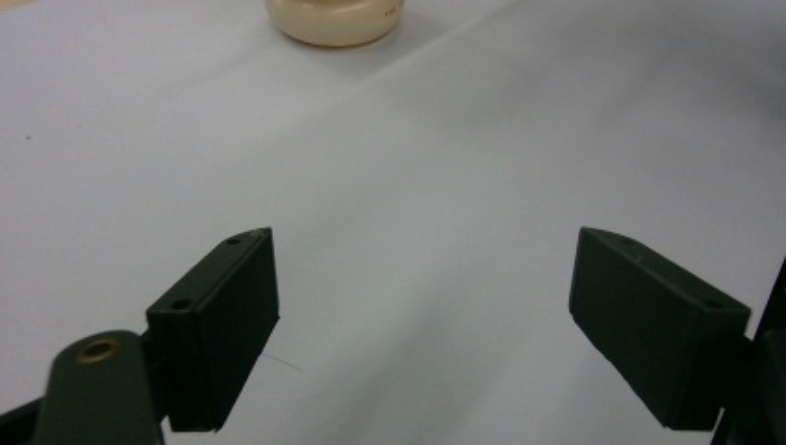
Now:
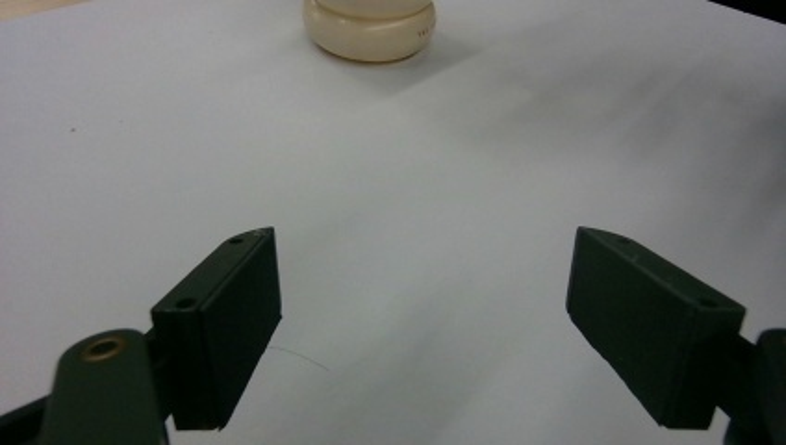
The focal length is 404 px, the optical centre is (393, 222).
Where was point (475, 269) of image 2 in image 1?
[455, 258]
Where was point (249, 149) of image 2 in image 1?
[216, 147]
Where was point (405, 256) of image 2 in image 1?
[382, 249]
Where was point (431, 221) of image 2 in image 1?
[408, 210]
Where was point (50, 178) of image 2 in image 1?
[6, 192]
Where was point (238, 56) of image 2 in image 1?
[201, 50]
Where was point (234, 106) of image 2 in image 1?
[199, 103]
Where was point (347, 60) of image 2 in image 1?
[316, 46]
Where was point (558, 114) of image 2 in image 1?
[538, 89]
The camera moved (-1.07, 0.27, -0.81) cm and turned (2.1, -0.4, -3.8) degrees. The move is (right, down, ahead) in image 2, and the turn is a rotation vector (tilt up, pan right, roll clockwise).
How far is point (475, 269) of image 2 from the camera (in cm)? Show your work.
Same point in image 1: (455, 258)
Lens distortion: small
Without the rotation = (455, 258) rotated by (-2.1, 0.4, 3.8) degrees = (455, 277)
Parallax in x = 455 - 475 = -20 px
Pixels from centre = 455 - 393 = 62 px
Depth = (focal length · move right - pixels from centre · move ahead) / parallax = (404 · (-1.07) - 62 · (-0.81)) / (-20) = (-432.28 - (-50.22)) / (-20) = -382.06 / (-20) = 19.1 cm
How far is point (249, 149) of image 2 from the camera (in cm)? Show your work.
Same point in image 1: (216, 147)
Lens distortion: small
Without the rotation = (216, 147) rotated by (-2.1, 0.4, 3.8) degrees = (225, 151)
Parallax in x = 225 - 249 = -24 px
Pixels from centre = 225 - 393 = -168 px
Depth = (focal length · move right - pixels from centre · move ahead) / parallax = (404 · (-1.07) - (-168) · (-0.81)) / (-24) = (-432.28 - 136.08) / (-24) = -568.36 / (-24) = 23.7 cm
